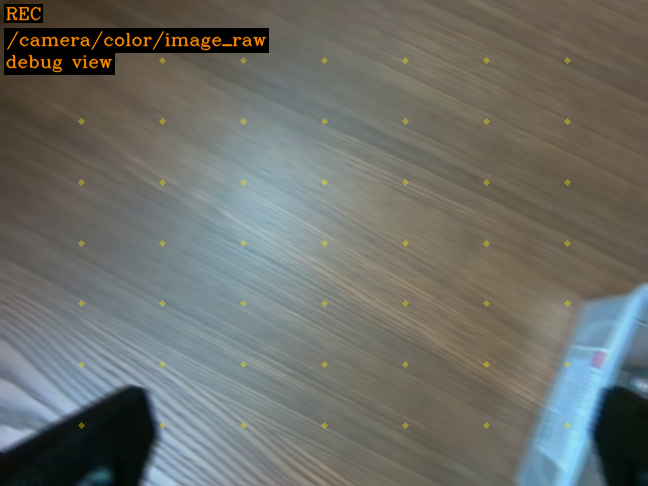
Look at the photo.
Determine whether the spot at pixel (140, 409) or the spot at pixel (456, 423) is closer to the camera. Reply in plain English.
Out of the spot at pixel (140, 409) and the spot at pixel (456, 423), closest to the camera is the spot at pixel (140, 409).

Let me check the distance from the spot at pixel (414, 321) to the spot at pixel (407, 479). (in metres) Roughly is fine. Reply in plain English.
Taking depth into account, the spot at pixel (414, 321) and the spot at pixel (407, 479) are 0.12 m apart.

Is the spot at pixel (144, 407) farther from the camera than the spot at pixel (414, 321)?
no

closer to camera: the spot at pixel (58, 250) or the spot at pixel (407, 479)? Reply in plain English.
Between the spot at pixel (58, 250) and the spot at pixel (407, 479), the lens is nearest to the spot at pixel (407, 479).

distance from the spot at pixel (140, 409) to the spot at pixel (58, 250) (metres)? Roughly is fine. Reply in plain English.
The spot at pixel (58, 250) lies at a distance from the spot at pixel (140, 409) of about 0.38 m.

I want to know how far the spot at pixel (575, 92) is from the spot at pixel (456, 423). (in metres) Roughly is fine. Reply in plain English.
The real-world distance between the spot at pixel (575, 92) and the spot at pixel (456, 423) is approximately 0.30 m.

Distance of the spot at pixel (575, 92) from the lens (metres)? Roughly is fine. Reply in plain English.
The camera is separated from the spot at pixel (575, 92) by 0.39 m.

